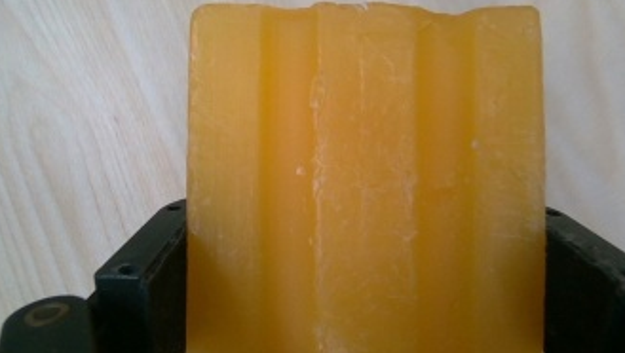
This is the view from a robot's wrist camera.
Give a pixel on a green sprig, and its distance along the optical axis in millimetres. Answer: not in this picture
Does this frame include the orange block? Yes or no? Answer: yes
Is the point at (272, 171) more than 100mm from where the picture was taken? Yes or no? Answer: no
